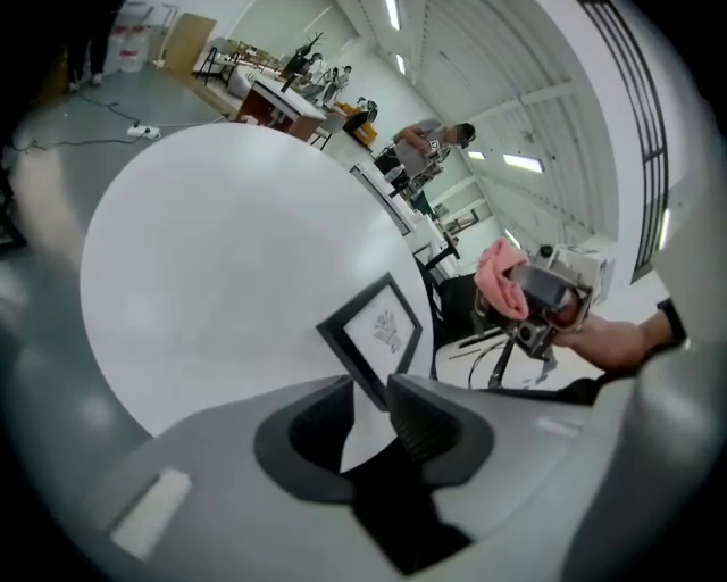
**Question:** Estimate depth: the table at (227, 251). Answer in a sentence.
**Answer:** The table at (227, 251) has a depth from the camera of 11.7 cm.

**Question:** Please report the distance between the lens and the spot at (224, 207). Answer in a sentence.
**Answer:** The distance between the lens and the spot at (224, 207) is 12.3 cm.

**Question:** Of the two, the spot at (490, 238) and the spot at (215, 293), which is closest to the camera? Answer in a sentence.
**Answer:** In this photo, of the spot at (490, 238) and the spot at (215, 293), the one closer to the camera is the spot at (215, 293).

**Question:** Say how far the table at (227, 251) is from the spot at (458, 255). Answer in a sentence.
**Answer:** In the real scene, the table at (227, 251) and the spot at (458, 255) are separated by 126.8 cm, point to point.

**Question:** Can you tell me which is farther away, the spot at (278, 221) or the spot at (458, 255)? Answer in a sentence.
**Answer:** Comparing how far the spot at (278, 221) and the spot at (458, 255) are from the camera, the farther is the spot at (458, 255).

